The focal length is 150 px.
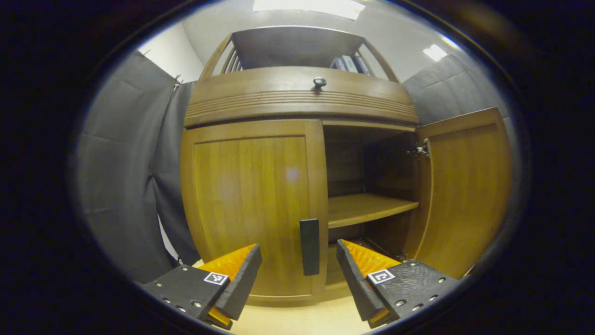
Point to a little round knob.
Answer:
[319,83]

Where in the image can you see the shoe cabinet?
[297, 106]

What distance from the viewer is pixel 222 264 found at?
3.14 inches
